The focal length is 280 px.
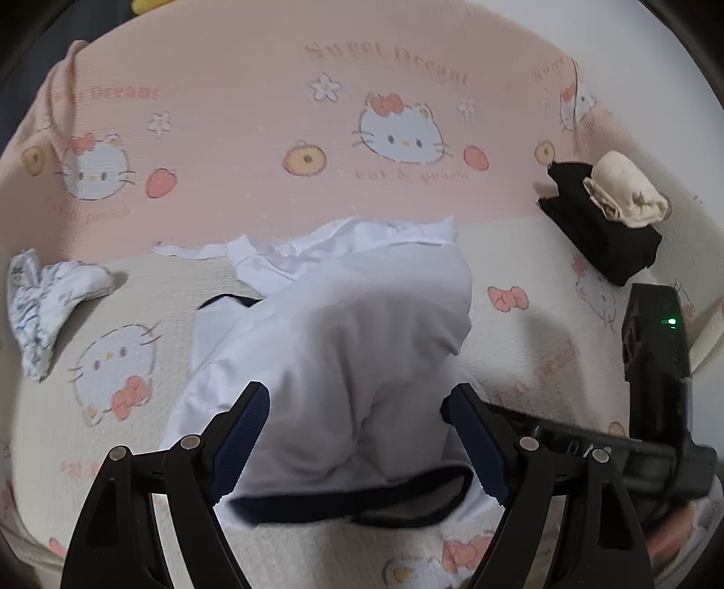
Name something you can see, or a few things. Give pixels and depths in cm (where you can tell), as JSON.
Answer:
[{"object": "bed", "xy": [136, 281], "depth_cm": 25.7}, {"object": "white garment", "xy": [343, 318]}, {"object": "small crumpled patterned cloth", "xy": [40, 299]}, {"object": "folded black garment", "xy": [601, 230]}]

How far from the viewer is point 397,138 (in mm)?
428

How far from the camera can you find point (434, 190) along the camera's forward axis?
16.11 inches

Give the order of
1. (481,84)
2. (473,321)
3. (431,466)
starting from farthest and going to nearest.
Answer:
1. (481,84)
2. (473,321)
3. (431,466)

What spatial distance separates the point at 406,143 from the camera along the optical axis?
1.428 feet

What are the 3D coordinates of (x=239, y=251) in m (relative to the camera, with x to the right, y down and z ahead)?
(-0.117, -0.057, 0.252)

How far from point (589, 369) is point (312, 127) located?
51.5cm

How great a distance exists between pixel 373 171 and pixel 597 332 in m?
0.404

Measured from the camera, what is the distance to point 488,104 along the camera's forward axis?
1.438 ft

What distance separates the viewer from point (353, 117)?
39.3 centimetres

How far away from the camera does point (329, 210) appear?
13.96 inches

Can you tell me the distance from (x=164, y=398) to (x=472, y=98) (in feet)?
2.307

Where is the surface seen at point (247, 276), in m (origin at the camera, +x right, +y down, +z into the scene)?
(-0.103, -0.031, 0.243)

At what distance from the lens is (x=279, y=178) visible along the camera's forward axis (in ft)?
1.247

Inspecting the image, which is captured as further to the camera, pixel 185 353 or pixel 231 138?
pixel 231 138

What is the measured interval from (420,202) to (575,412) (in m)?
0.340

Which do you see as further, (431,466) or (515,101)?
(515,101)

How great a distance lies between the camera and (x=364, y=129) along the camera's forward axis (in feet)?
1.329
